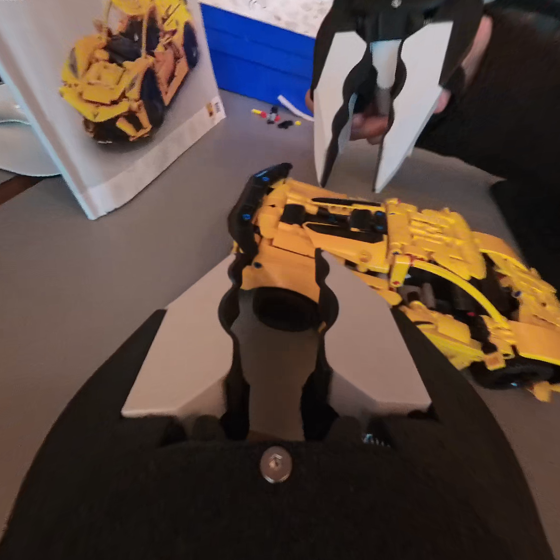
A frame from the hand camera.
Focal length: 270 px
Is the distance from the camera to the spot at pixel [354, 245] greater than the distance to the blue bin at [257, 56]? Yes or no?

no

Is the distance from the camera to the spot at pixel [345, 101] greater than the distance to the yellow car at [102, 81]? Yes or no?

no

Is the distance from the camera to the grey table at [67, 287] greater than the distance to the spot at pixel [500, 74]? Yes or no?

no

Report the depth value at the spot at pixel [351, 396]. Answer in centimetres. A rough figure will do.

7 cm

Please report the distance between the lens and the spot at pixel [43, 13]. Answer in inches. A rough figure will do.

6 in

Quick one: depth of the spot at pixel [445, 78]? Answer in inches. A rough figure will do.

6 in

